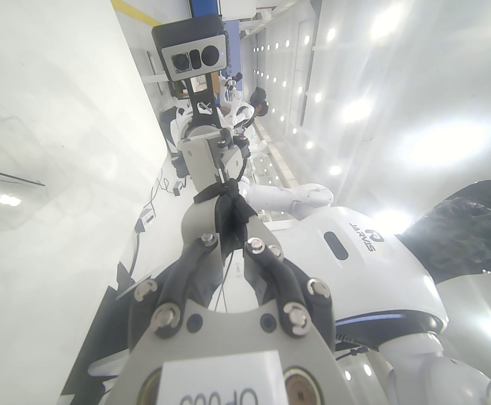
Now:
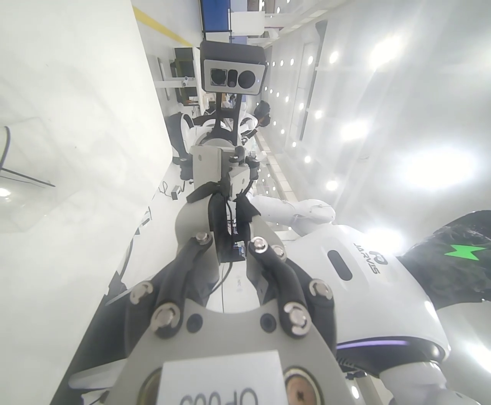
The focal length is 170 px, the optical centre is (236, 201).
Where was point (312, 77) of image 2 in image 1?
[309, 58]
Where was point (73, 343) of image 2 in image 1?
[80, 332]
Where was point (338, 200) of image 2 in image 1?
[343, 185]
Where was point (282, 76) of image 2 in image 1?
[278, 59]
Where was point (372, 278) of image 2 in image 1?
[368, 256]
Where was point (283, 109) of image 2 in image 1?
[281, 94]
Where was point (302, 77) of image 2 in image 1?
[299, 59]
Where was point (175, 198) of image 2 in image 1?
[177, 194]
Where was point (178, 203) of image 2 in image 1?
[181, 199]
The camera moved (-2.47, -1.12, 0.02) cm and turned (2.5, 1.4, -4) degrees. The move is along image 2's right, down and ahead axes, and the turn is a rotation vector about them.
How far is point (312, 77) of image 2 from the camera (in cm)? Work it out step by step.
Match in image 1: (309, 58)
Lens distortion: small
With the camera's turn undone = (309, 58) rotated by (-2.5, -1.4, 4) degrees = (311, 77)
Disparity in x = 311 − 312 = -1 px, too small to triangulate
Depth by eye ≈ 524.9 cm
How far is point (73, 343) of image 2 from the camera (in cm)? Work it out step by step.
Match in image 1: (80, 332)
Lens distortion: small
With the camera's turn undone = (80, 332) rotated by (-2.5, -1.4, 4) degrees = (57, 335)
Disparity in x = 57 − 73 = -16 px
Pixels from centre = 57 − 236 = -179 px
Depth = (focal length × move right − pixels from centre × move ahead) / disparity = (170 × (-2.47) − (-179) × 0.02) / (-16) = (-419.9 − (-3.58)) / (-16) = -416.32 / (-16) = 26.0 cm
